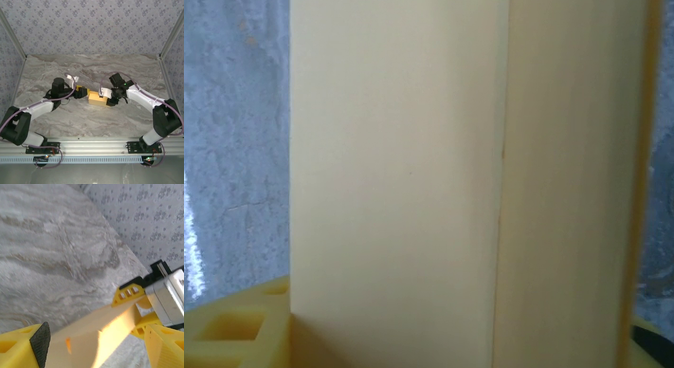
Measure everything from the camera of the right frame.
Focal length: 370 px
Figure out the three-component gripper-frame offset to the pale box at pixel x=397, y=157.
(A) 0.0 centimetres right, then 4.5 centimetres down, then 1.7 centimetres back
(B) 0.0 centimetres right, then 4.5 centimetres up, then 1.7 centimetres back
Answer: (B) 0.0 centimetres right, then 4.5 centimetres up, then 1.7 centimetres back
